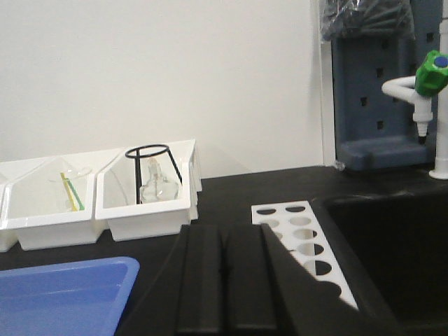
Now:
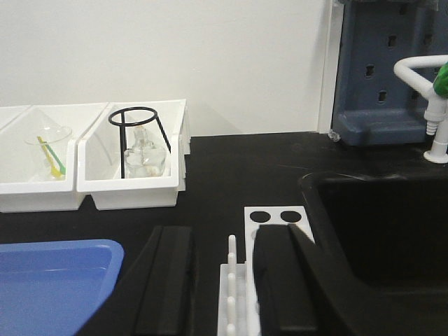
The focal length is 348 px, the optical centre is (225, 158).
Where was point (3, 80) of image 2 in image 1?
[31, 136]
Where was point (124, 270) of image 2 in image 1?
[140, 286]
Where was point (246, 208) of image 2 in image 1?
[252, 208]
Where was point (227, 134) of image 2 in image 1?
[236, 173]
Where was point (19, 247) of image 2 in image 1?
[39, 269]
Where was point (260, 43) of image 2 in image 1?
[259, 86]
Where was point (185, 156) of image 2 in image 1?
[197, 191]
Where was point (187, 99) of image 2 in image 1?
[196, 139]
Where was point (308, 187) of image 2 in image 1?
[317, 207]
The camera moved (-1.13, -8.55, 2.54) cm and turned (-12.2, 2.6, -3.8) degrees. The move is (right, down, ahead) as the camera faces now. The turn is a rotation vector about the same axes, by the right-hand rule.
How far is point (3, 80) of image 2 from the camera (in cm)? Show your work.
Match in image 1: (31, 136)
Lens distortion: small
With the camera's turn undone = (31, 136) rotated by (12.2, -2.6, 3.8) degrees = (6, 43)
Shift in y = 43 − 80 = -37 px
Pixels from centre = 43 − 158 = -115 px
Depth = (focal length × move down − pixels from centre × move ahead) / shift = (348 × (-8.55) − (-115) × 2.54) / (-37) = (-2975.4 − (-292.1)) / (-37) = -2683.3 / (-37) = 72.5 cm
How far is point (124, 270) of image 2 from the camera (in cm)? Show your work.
Match in image 1: (140, 286)
Lens distortion: small
With the camera's turn undone = (140, 286) rotated by (12.2, -2.6, 3.8) degrees = (122, 202)
Shift in y = 202 − 270 = -68 px
Pixels from centre = 202 − 158 = 44 px
Depth = (focal length × move down − pixels from centre × move ahead) / shift = (348 × (-8.55) − 44 × 2.54) / (-68) = (-2975.4 − 111.76) / (-68) = -3087.16 / (-68) = 45.4 cm
